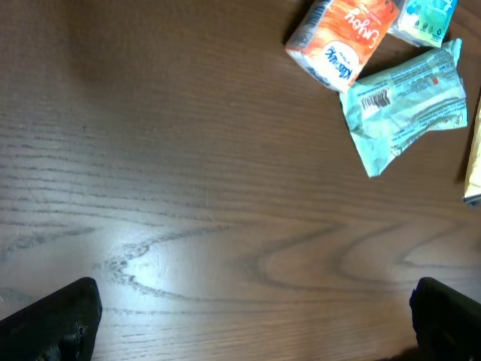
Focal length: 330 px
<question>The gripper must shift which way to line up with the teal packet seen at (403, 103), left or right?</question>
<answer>Right.</answer>
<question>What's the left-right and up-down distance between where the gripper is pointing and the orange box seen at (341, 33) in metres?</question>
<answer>0.060 m to the right and 0.066 m up.</answer>
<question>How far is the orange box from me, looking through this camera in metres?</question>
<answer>0.219 m.</answer>
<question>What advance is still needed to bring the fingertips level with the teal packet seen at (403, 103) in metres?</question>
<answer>0.191 m.</answer>
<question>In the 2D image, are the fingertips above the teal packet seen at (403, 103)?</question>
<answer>No.</answer>
